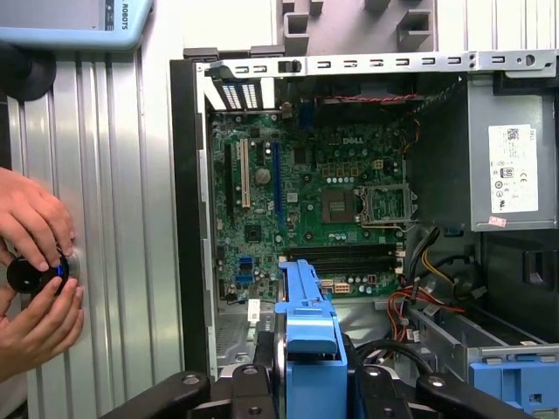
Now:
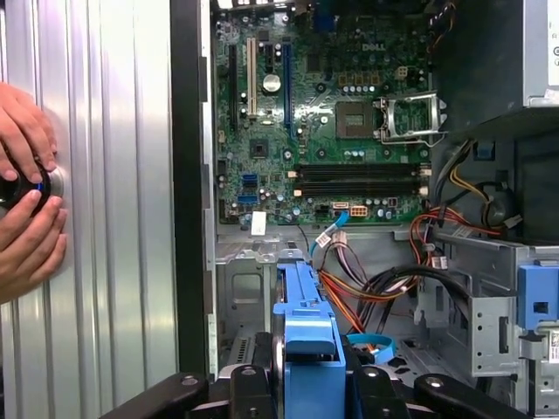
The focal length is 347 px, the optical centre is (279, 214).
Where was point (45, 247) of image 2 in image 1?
[66, 326]
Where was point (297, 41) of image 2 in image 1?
[285, 137]
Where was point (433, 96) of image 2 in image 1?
[406, 187]
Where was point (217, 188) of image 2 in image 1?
[216, 270]
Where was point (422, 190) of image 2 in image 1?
[397, 270]
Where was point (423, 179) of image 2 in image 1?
[398, 261]
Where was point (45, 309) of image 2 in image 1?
[66, 375]
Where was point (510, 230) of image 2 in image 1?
[476, 300]
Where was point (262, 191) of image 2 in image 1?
[256, 273]
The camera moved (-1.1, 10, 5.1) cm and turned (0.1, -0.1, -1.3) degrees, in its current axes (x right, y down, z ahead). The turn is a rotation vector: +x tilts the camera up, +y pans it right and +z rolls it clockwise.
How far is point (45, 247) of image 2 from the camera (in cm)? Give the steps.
Match in image 1: (66, 326)
Lens distortion: small
Corrected for the turn = (66, 326) rotated by (-0.1, 0.1, 1.3) degrees = (64, 322)
Shift in y = 322 - 247 = 75 px
Pixels from centre = 322 - 214 = 108 px
Depth = (focal length * move down - pixels from centre * move ahead) / shift = (347 * 10 - 108 * 5.1) / 75 = (3470 - 550.8) / 75 = 2919.2 / 75 = 38.9 cm
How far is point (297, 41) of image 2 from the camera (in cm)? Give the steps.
Match in image 1: (285, 137)
Lens distortion: small
Corrected for the turn = (285, 137) rotated by (-0.1, 0.1, 1.3) degrees = (287, 138)
Shift in y = 138 - 41 = 97 px
Pixels from centre = 138 - 214 = -76 px
Depth = (focal length * move down - pixels from centre * move ahead) / shift = (347 * 10 - (-76) * 5.1) / 97 = (3470 - (-387.6)) / 97 = 3857.6 / 97 = 39.8 cm
